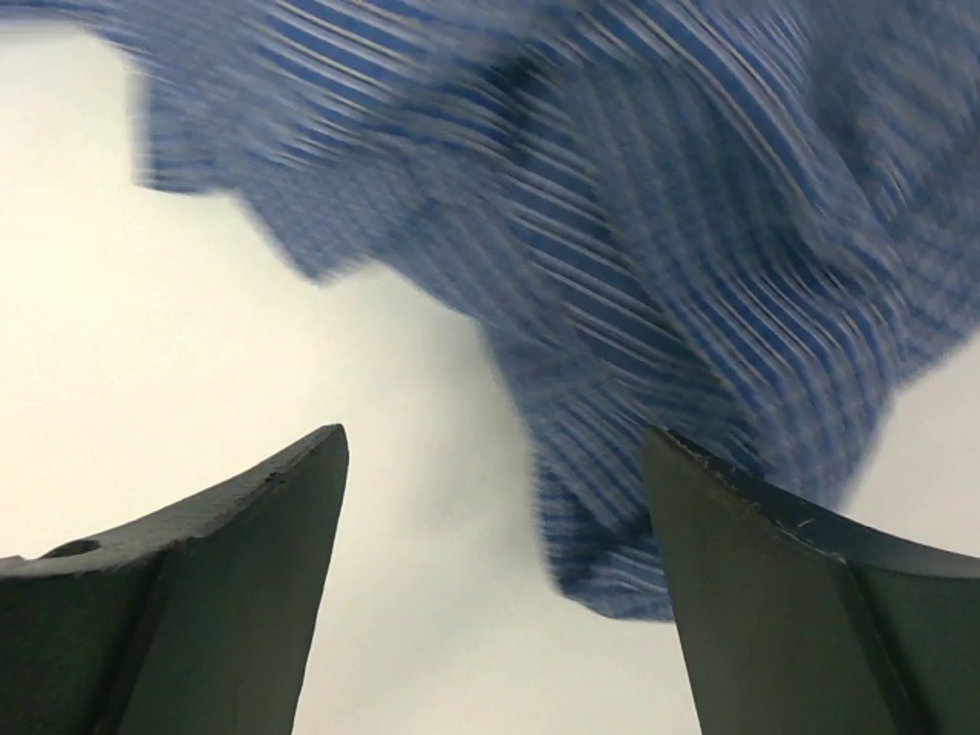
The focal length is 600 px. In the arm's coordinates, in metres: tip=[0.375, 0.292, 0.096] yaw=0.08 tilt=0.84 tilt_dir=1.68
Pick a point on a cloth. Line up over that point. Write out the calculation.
Cloth: at (689, 230)
Going straight down, the gripper lands at: (501, 399)
Error right in the image ≈ 0.062 m
Error up in the image ≈ 0.057 m
Image right, in the arm's axes = (cos(yaw), sin(yaw)) = (cos(0.08), sin(0.08)) = (0.997, 0.080)
Image up, in the arm's axes = (-sin(yaw), cos(yaw)) = (-0.080, 0.997)
Move = error right × image right + error up × image up = 0.062 × (0.997, 0.080) + 0.057 × (-0.080, 0.997) = (0.057, 0.062) m
New position = tip + move = (0.375, 0.292) + (0.057, 0.062) = (0.432, 0.354) m
Length of the move = √(0.057² + 0.062²) = 0.084 m
Already lined up (within 0.02 m)? 0.084 ≥ 0.02, so no
